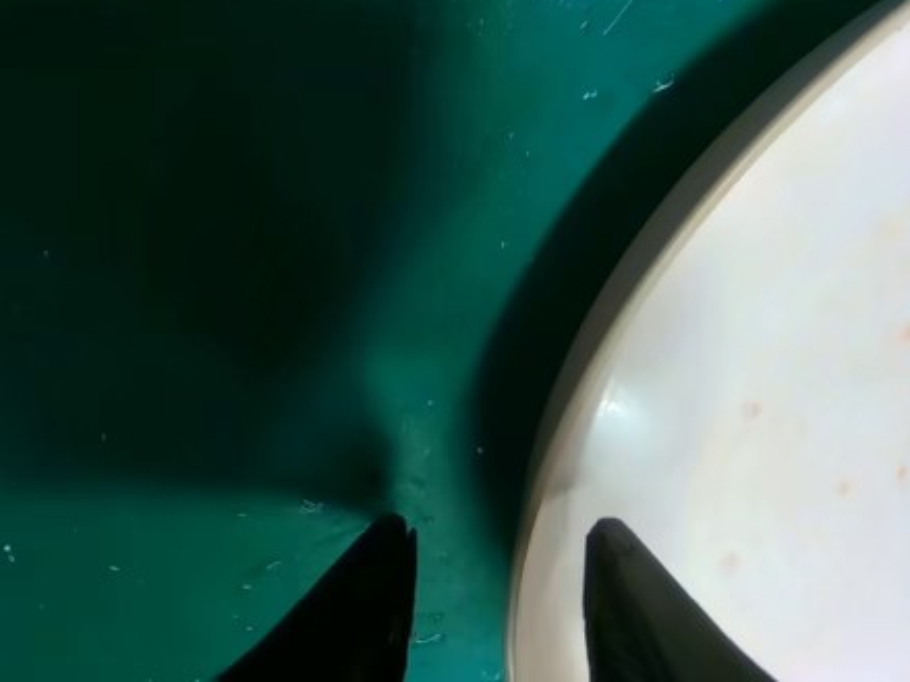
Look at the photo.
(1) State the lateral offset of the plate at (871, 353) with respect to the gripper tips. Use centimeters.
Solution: Right 6.1 cm.
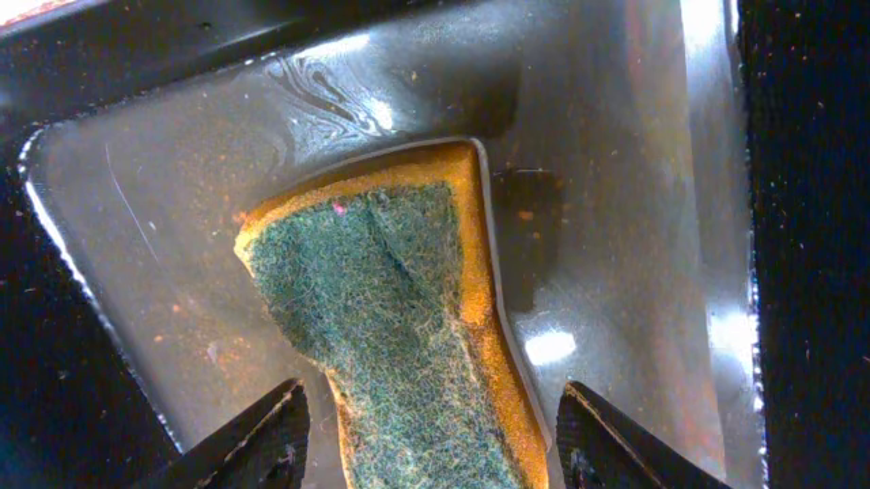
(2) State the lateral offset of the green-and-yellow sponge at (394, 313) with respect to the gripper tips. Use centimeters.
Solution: Left 0.7 cm.
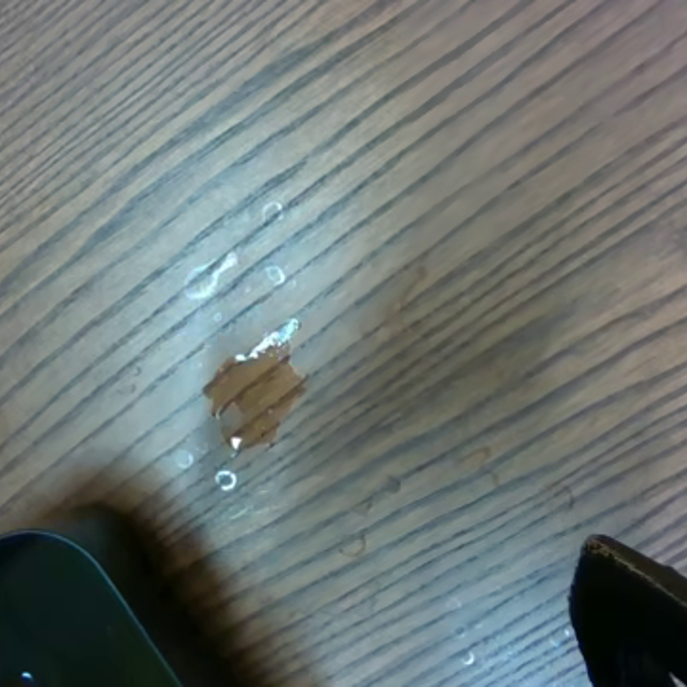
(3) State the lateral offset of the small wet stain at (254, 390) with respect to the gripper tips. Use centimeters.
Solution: Left 0.7 cm.
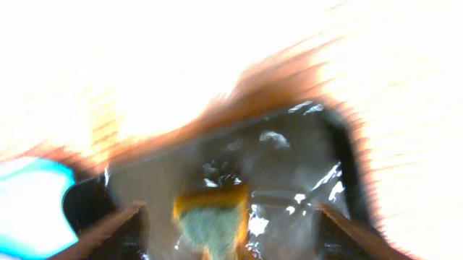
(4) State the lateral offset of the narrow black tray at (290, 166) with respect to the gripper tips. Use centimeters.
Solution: Right 4.4 cm.
